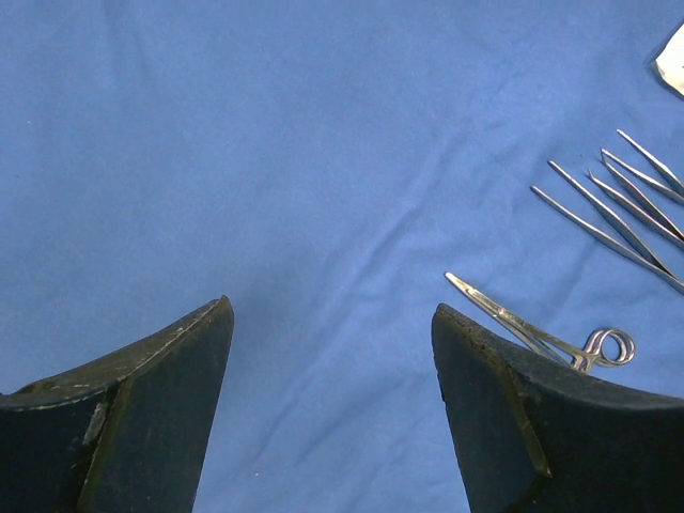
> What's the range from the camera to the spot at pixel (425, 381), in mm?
Approx. 269 millimeters
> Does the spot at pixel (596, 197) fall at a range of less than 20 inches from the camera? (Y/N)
Y
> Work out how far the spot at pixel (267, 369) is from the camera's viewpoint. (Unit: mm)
Approx. 257 millimeters
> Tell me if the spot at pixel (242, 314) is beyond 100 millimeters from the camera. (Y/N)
Y
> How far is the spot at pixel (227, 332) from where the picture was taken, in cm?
Approx. 14.5 centimeters
